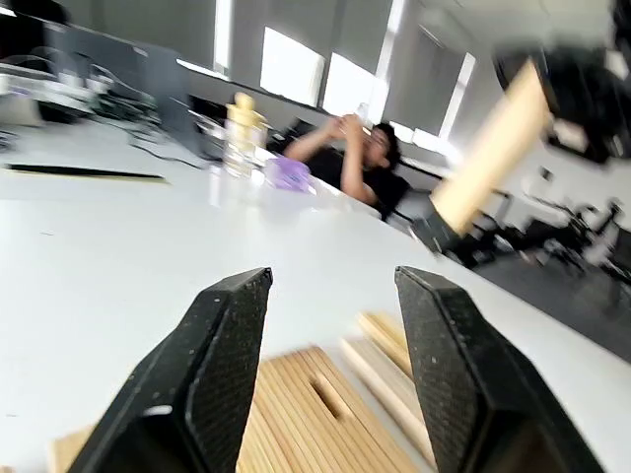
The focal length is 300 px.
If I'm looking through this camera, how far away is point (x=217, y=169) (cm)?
78.7 cm
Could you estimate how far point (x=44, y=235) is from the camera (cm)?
33.2 cm
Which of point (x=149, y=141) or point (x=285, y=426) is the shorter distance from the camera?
Point (x=285, y=426)
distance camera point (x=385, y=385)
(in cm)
24.5 cm
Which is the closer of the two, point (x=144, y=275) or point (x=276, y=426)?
Point (x=276, y=426)
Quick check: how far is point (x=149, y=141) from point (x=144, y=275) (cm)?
67.5 cm
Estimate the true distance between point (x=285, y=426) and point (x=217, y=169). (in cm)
73.2 cm
